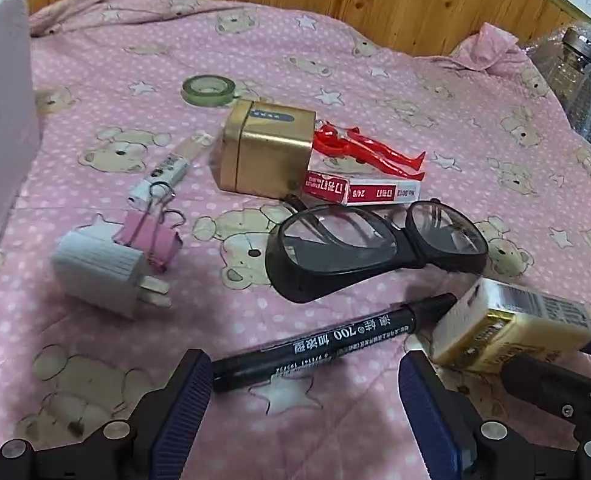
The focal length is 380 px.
the depth at the surface at (519, 382)? Roughly is fine. Answer: 0.13m, roughly.
the depth at the surface at (451, 41)? Roughly is fine. Answer: 0.52m, roughly.
the depth at the surface at (475, 25)? Roughly is fine. Answer: 0.50m, roughly.
the depth at the surface at (534, 297)? Roughly is fine. Answer: 0.15m, roughly.
